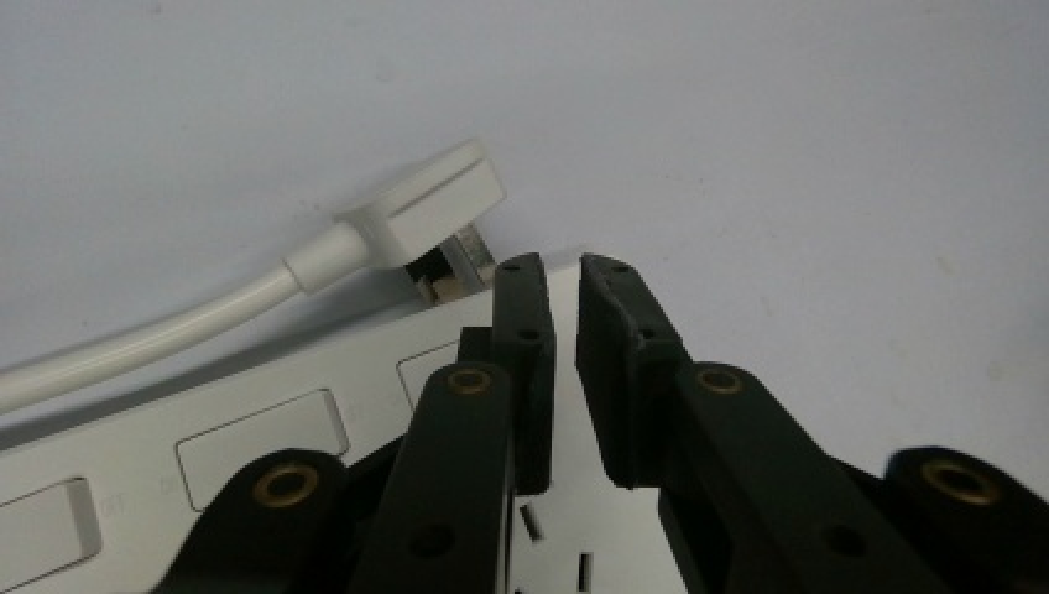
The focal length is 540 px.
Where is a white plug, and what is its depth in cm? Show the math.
Pixel: (421, 211)
Opposite edges: (29, 405), (495, 173)
Apparent size = √((495 - 29)² + (405 - 173)²) = 521 px
Real size ≈ 10.5 cm
Depth = focal length × real size / apparent size = 540 × 10.5 / 521 = 10.9 cm
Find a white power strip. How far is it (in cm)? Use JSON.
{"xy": [248, 434], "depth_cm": 10.4}
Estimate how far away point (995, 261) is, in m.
0.219
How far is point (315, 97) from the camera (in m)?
0.155
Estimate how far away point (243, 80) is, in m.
0.150
